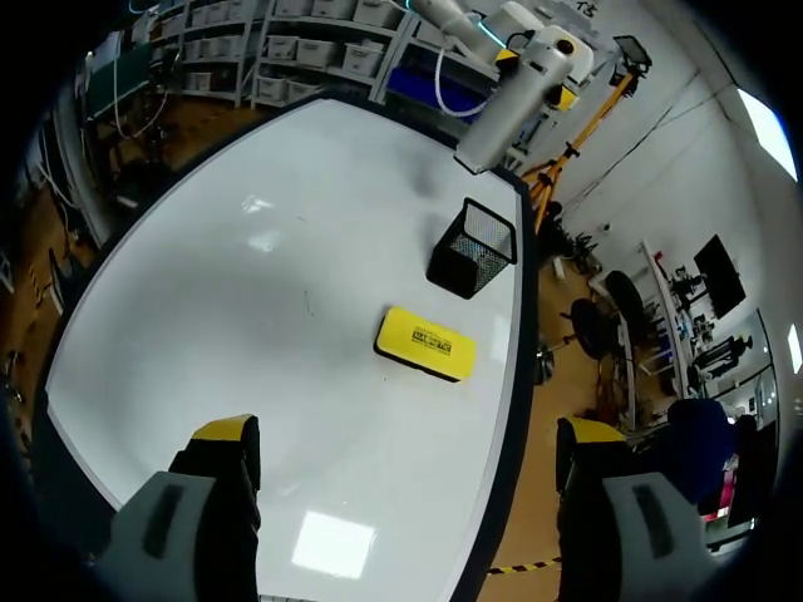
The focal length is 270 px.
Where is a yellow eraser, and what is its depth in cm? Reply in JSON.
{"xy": [419, 344], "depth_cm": 27.2}
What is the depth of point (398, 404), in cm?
26.1
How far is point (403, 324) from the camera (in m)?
0.276
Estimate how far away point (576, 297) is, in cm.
198.8
